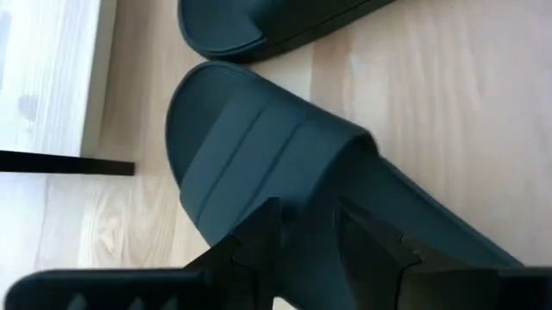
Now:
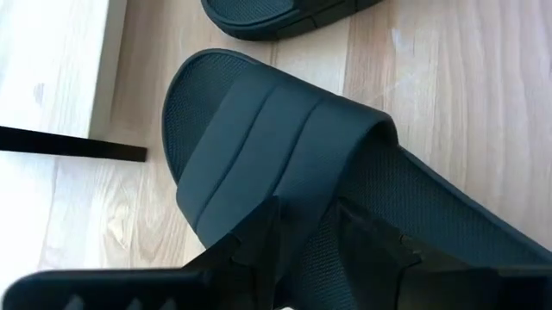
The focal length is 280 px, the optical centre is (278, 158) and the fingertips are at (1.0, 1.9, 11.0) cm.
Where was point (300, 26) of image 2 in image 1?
[269, 51]
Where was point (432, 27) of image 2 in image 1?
[382, 52]
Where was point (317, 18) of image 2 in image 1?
[284, 45]
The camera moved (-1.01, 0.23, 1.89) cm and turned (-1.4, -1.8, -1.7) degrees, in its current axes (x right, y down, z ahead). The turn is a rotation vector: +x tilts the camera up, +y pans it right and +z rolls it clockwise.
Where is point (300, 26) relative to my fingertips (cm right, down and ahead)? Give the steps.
In image 1: (269, 51)
Lens distortion: small
With the camera's turn undone = (269, 51) rotated by (1.4, 1.8, 1.7) degrees = (281, 43)
Shift in x = 281 − 300 = -19 px
Pixels from centre = 281 − 278 = 3 px
Depth = (focal length × move right − pixels from centre × move ahead) / shift = (280 × (-1.01) − 3 × 1.89) / (-19) = (-282.8 − 5.67) / (-19) = -288.47 / (-19) = 15.2 cm
Right of the camera = (x − centre x) × depth / focal length = (300 − 278) × 15.2 / 280 = 1.2 cm
Down from the camera = (y − centre y) × depth / focal length = (26 − 158) × 15.2 / 280 = -7.2 cm
From the fingertips = (right, down, depth) − fingertips = (1.2, -7.2, 15.2) − (1.0, 1.9, 11.0) = (0.2, -9.1, 4.2) cm
Would the fingertips close on that exact spot? no
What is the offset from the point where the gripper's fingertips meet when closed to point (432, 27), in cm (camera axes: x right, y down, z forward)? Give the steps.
In image 1: (382, 52)
Lens distortion: small
With the camera's turn undone = (382, 52) rotated by (1.4, 1.8, 1.7) degrees = (396, 46)
Shift in x = 396 − 432 = -36 px
Pixels from centre = 396 − 278 = 118 px
Depth = (focal length × move right − pixels from centre × move ahead) / shift = (280 × (-1.01) − 118 × 1.89) / (-36) = (-282.8 − 223.02) / (-36) = -505.82 / (-36) = 14.1 cm
Right of the camera ≈ 7.9 cm
Down from the camera ≈ -6.7 cm
From the fingertips = (right, down, depth) − fingertips = (7.9, -6.7, 14.1) − (1.0, 1.9, 11.0) = (6.9, -8.6, 3.1) cm
Would the fingertips close on that exact spot? no
